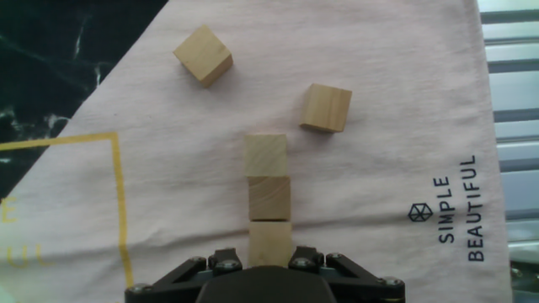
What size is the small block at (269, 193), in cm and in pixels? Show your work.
True size ≈ 3.0 cm
Endpoints: (269, 177), (269, 219)
Size in pixels = 219 - 177 = 42 px
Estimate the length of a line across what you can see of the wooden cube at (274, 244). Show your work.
True size ≈ 3.0 cm
Endpoints: (249, 244), (291, 244)
Size in pixels = 291 - 249 = 42 px
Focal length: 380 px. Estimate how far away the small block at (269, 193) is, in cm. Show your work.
Distance = focal length * true size / size in pixels = 380 * 3.0 / 42 = 27.1 cm
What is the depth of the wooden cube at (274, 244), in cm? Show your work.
Distance = focal length * true size / size in pixels = 380 * 3.0 / 42 = 27.1 cm
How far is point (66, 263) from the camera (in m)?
0.287
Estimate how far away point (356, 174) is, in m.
0.297
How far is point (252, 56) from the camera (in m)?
0.297
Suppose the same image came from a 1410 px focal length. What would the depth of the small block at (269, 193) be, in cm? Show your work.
Distance = focal length * true size / size in pixels = 1410 * 3.0 / 42 = 100.7 cm
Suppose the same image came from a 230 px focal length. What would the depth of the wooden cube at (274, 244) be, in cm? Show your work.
Distance = focal length * true size / size in pixels = 230 * 3.0 / 42 = 16.4 cm
